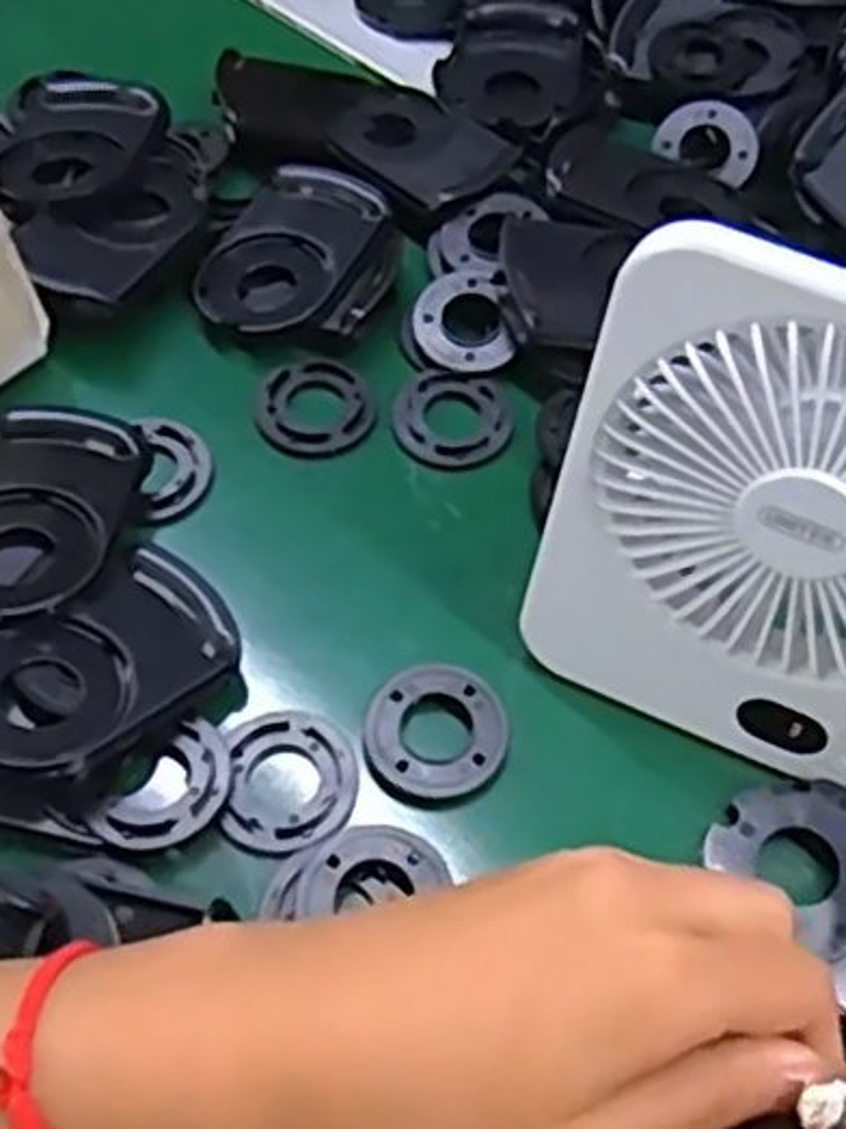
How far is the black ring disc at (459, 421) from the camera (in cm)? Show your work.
Endpoints: (391, 421), (513, 421)
Actual size ≈ 4.5 cm
Size in the image = 513 - 391 = 122 px
Focal length ≈ 1240 px
Depth = focal length * actual size / size in the image = 1240 * 4.5 / 122 = 45.7 cm
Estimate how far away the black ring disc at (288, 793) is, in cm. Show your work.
Endpoints: (285, 710), (285, 857)
Actual size ≈ 4.4 cm
Size in the image = 857 - 710 = 147 px
Depth = focal length * actual size / size in the image = 1240 * 4.4 / 147 = 37.1 cm
